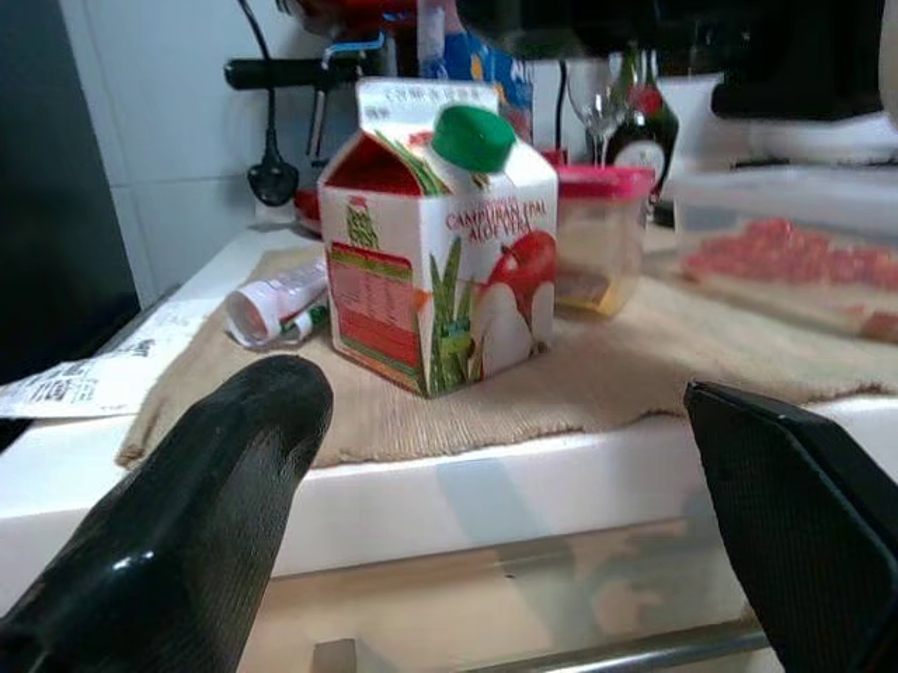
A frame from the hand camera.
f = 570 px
From the look of it, the carton at pixel (437, 251) is 189 millimeters from the camera.
In reality, the carton at pixel (437, 251) is 93 millimeters wide.
